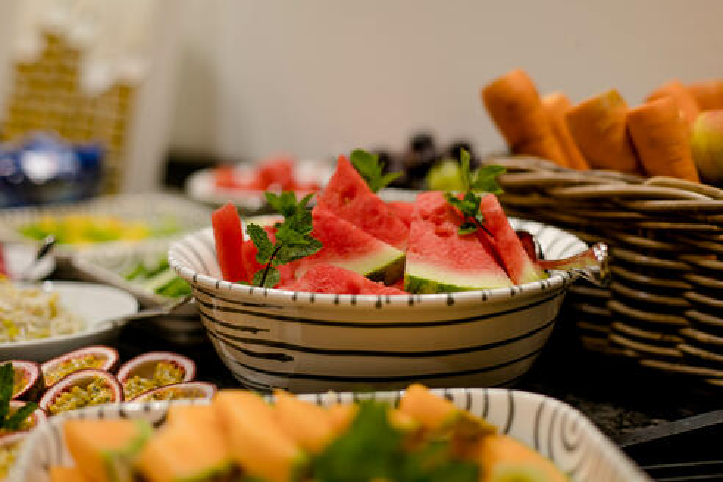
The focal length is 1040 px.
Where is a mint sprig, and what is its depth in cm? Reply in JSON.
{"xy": [284, 237], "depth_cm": 66.9}
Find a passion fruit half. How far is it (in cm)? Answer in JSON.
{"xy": [178, 393], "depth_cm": 67.8}
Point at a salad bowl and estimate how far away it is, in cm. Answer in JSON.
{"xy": [375, 326], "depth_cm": 62.3}
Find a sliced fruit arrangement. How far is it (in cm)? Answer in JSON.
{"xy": [379, 238], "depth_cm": 72.2}
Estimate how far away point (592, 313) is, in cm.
78.3
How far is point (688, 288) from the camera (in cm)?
72.0
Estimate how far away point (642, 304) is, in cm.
74.4
